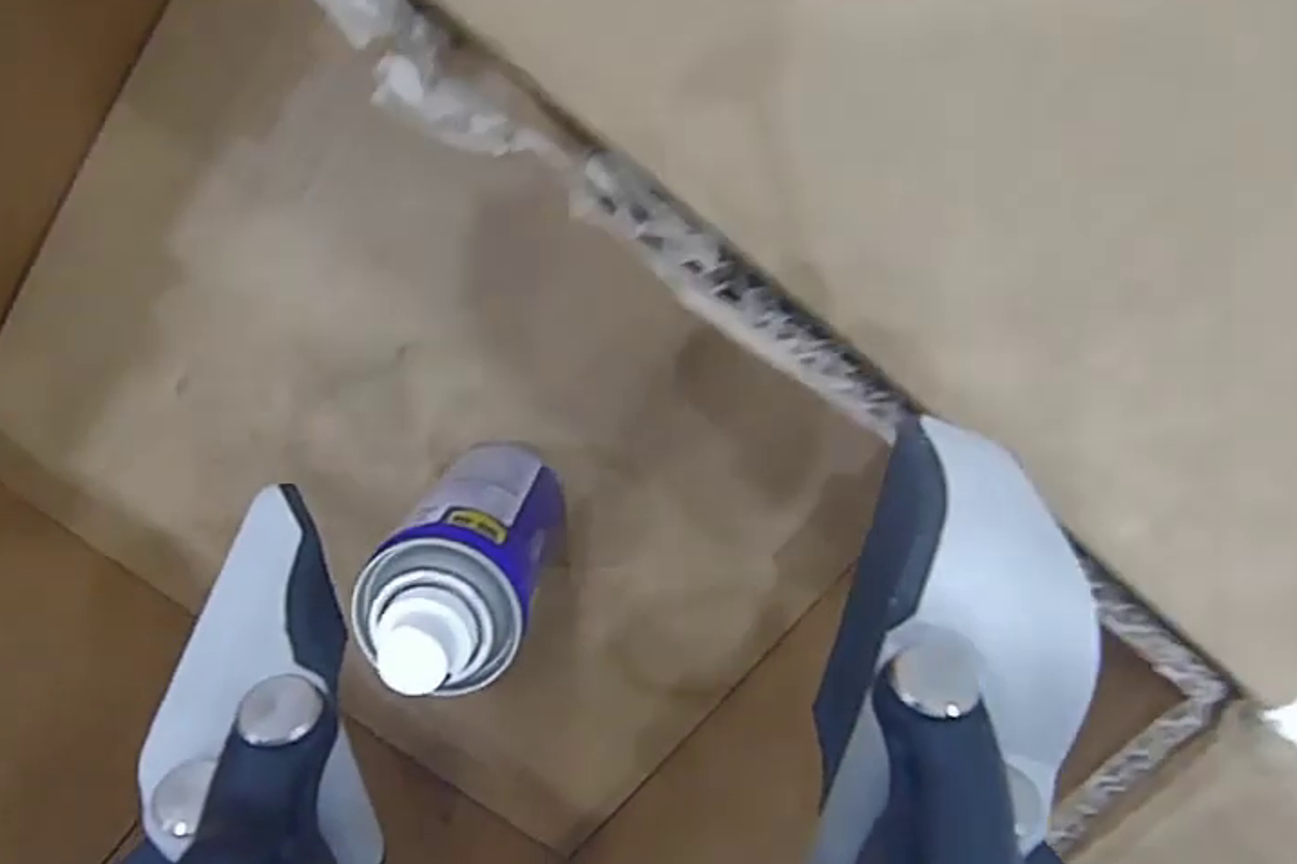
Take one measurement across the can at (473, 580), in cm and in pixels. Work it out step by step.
Actual size: about 4.1 cm
Opposite edges: (407, 520), (528, 631)
Size in pixels = sqrt((528 - 407)^2 + (631 - 520)^2) = 164 px
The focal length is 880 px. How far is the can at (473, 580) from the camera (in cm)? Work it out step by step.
Distance from the camera = focal length * actual size / size in pixels = 880 * 4.1 / 164 = 22.0 cm
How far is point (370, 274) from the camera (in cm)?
28.3
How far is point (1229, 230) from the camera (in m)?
0.118
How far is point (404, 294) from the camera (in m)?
0.284
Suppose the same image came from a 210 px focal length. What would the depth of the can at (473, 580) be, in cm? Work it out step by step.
Distance from the camera = focal length * actual size / size in pixels = 210 * 4.1 / 164 = 5.2 cm
